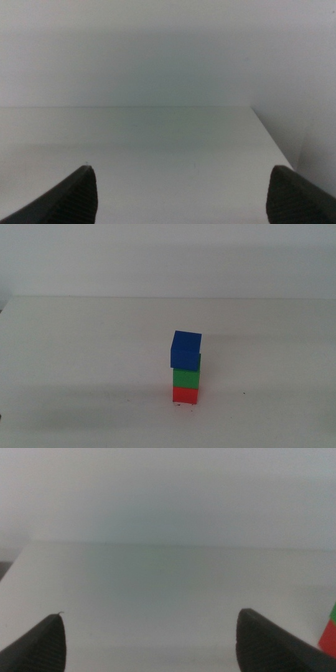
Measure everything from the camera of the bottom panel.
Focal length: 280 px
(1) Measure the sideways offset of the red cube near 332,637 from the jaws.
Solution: Roughly 0.247 m to the right for the red cube near 332,637.
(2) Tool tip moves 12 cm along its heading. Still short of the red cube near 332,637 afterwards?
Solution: yes
